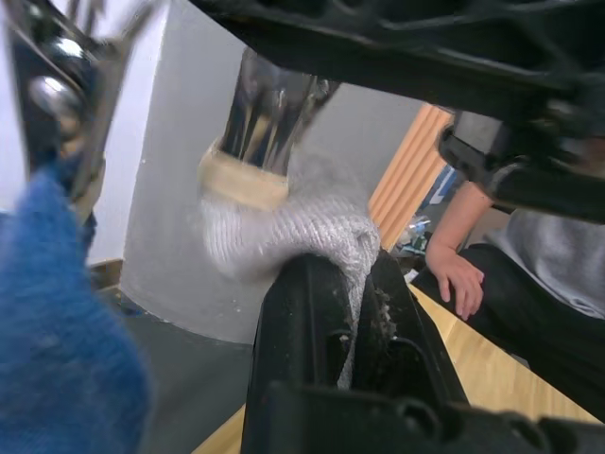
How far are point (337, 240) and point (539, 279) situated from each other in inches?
37.58

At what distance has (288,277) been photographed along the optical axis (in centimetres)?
6.9

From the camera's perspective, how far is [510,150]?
0.216 ft

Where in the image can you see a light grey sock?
(283, 233)

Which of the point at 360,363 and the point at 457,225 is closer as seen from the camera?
the point at 360,363

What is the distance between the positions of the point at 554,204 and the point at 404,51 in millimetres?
42

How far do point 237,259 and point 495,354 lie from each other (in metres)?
0.44

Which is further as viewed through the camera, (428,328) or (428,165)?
(428,165)

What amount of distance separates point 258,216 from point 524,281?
950 millimetres

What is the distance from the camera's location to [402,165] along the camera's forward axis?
0.35 metres

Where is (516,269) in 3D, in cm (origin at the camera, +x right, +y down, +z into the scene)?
(51.0, 10.1, 86.8)

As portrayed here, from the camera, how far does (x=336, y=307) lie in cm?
6.2

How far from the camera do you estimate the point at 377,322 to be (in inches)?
2.56

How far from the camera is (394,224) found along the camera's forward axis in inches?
15.17

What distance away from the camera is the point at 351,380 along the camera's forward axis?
66 millimetres

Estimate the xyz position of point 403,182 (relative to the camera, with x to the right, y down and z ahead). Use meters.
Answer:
(0.099, -0.043, 0.360)

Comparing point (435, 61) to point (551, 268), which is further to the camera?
point (551, 268)

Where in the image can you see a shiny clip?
(266, 118)

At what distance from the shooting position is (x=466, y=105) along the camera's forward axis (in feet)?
0.20
